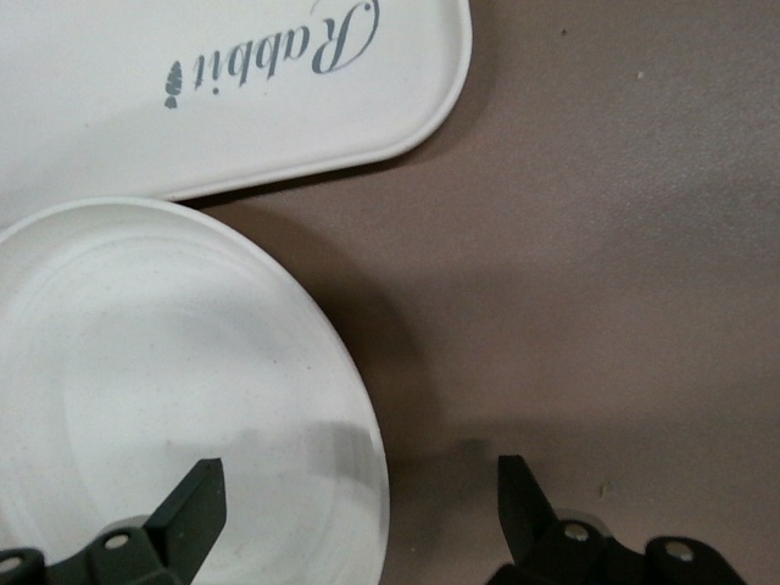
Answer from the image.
As viewed by the camera, the gripper fingers sit, relative to the tray near x=184, y=110, on the right.
As viewed by the camera, the plate near x=159, y=365 sits, relative to the gripper fingers, on the left.
The tray near x=184, y=110 is the target; the vertical direction the plate near x=159, y=365 needs to travel in the image is up.
